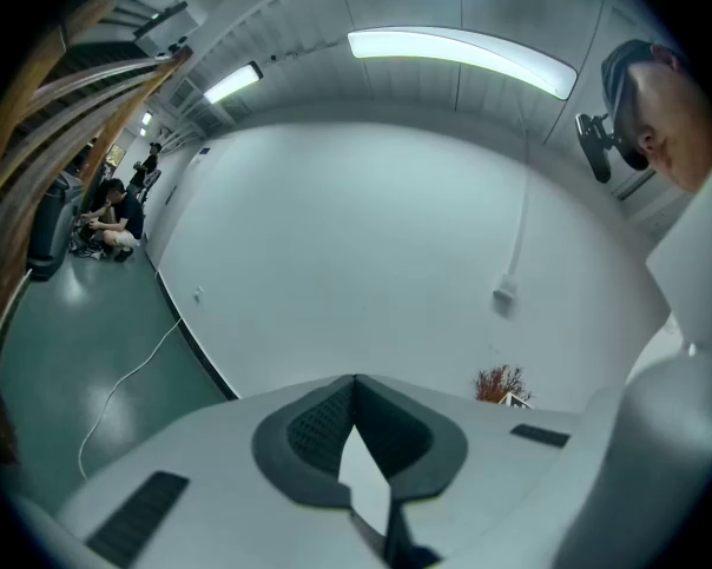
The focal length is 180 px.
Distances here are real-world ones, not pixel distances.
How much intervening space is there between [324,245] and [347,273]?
7.96 inches

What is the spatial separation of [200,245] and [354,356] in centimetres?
155.7

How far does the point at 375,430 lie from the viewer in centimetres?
8.1

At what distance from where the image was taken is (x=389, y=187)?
881 millimetres

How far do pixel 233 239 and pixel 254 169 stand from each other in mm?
684

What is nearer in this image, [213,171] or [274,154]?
[274,154]

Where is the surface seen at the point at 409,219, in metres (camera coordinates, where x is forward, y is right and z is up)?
(0.818, 0.260, 0.314)

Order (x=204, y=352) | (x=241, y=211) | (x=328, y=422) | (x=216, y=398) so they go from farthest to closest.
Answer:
(x=241, y=211), (x=204, y=352), (x=216, y=398), (x=328, y=422)

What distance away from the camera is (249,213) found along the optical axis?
111.5cm

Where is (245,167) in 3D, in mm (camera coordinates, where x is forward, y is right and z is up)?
(1287, -987, 1066)

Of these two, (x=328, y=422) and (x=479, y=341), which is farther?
(x=479, y=341)

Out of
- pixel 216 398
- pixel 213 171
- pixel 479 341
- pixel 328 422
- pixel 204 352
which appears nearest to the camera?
pixel 328 422

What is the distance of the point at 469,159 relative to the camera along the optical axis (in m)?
0.80

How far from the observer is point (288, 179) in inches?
42.76

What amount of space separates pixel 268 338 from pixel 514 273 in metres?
1.25

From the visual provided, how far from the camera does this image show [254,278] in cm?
97.7

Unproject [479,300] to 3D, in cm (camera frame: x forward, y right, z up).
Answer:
(67.0, 52.3, -6.8)

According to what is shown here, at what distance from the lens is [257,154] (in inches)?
50.64

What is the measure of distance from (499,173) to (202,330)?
2.16m

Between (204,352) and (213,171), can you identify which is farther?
(213,171)

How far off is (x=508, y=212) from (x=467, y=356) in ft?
2.38

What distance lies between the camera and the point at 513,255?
66.3 centimetres

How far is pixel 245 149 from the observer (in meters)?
1.39
